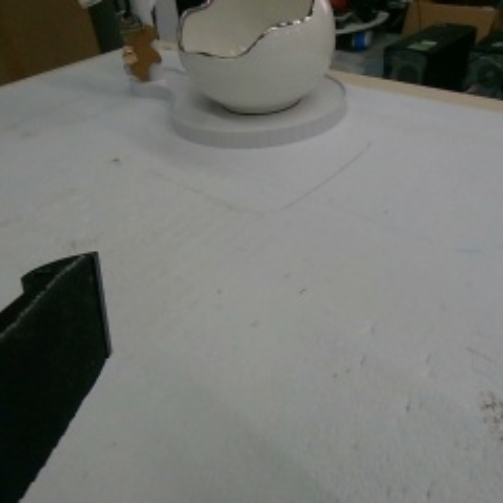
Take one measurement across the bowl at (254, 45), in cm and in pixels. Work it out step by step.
True size ≈ 12.3 cm
Edge pixels: (181, 56), (332, 56)
Size in pixels = 332 − 181 = 151 px
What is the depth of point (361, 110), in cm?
41.9
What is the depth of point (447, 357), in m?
0.20
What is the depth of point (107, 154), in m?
0.39
